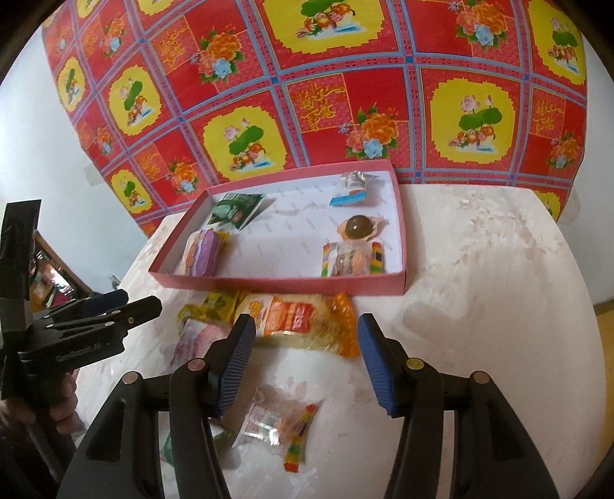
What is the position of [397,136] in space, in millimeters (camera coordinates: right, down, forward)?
(105, -141, 237)

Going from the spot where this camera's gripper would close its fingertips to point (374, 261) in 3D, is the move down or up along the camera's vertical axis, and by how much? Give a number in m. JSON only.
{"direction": "up", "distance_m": 0.032}

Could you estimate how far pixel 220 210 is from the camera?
288 millimetres

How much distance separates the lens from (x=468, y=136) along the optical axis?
203mm

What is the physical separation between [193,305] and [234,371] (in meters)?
0.14

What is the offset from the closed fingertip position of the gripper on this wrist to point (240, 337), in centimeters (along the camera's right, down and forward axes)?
(-3.0, -0.2, -3.6)

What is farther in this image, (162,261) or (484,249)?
(162,261)

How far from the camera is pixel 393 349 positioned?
8.4 centimetres

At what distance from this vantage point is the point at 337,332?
0.528 ft

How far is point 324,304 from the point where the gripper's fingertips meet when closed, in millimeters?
45

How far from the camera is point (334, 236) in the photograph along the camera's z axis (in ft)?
0.79

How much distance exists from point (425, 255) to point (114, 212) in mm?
672

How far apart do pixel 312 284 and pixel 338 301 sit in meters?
0.02

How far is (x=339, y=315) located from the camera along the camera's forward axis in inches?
6.76

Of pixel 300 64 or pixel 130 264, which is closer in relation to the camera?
pixel 300 64

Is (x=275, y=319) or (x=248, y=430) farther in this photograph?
(x=275, y=319)

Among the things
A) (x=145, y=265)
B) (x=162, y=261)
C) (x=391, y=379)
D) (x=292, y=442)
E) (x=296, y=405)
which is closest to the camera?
(x=391, y=379)

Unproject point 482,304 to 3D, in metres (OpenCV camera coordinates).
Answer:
(0.140, 0.038, 0.148)

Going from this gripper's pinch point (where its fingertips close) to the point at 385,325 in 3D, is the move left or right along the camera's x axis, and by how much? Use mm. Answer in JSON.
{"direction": "right", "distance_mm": 58}

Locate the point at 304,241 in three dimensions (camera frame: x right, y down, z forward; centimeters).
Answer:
(-0.3, -1.7, 24.8)

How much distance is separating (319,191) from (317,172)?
0.03 metres

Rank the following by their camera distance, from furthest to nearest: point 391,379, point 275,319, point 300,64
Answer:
point 300,64, point 275,319, point 391,379

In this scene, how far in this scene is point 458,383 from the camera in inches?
2.52

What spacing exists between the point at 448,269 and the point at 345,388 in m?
0.13

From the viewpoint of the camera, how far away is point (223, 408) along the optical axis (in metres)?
0.06

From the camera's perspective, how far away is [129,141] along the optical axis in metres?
0.28

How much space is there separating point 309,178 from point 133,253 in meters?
0.63
